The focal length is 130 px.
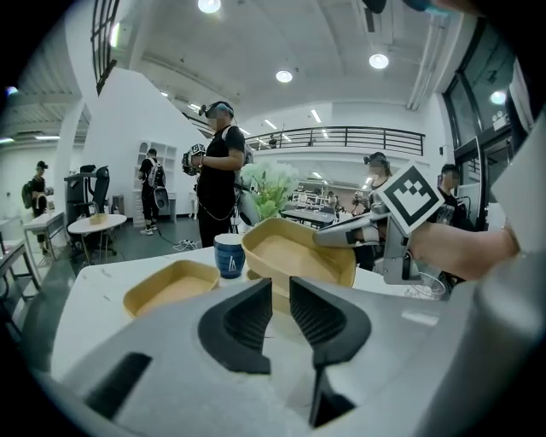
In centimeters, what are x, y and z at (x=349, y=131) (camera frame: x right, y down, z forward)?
(241.7, -280.2, 349.4)

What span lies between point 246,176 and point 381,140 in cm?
498.9

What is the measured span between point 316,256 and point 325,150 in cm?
436.3

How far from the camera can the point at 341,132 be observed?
362.2cm

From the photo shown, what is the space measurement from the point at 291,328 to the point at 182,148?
3.950m

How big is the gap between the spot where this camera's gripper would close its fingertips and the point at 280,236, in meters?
0.140

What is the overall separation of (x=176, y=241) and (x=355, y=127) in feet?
18.361

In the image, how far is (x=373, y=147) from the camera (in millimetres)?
3289

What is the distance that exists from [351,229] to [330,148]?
4.386 meters

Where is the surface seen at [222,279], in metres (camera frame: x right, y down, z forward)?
(-0.128, 0.151, 0.274)

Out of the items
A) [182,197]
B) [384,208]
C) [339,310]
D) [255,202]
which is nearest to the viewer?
[339,310]

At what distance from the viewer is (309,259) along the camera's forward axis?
0.705ft

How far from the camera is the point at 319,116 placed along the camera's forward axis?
3829 mm

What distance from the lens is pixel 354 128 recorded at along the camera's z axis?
3.346 m

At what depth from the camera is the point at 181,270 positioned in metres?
0.238

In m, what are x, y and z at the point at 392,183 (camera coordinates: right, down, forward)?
(0.146, -0.041, 0.128)

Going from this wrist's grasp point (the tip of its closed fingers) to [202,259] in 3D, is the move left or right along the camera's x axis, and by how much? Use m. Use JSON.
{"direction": "left", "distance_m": 0.226}

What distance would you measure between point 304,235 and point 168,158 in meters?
3.680

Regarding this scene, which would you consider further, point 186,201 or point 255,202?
point 186,201

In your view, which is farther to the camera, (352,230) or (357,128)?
(357,128)

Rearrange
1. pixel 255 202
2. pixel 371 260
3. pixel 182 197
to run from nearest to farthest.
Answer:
pixel 371 260 → pixel 255 202 → pixel 182 197

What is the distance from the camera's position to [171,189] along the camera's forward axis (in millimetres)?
2586

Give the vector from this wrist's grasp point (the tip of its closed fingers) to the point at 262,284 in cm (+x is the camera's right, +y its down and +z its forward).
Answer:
(-1.9, 0.1, -1.6)

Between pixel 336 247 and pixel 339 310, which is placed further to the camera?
pixel 336 247

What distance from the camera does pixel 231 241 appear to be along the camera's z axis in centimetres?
28.1

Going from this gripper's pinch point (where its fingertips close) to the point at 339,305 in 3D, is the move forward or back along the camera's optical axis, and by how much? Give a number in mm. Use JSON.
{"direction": "back", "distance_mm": 52}

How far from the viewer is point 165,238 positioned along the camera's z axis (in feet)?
6.048
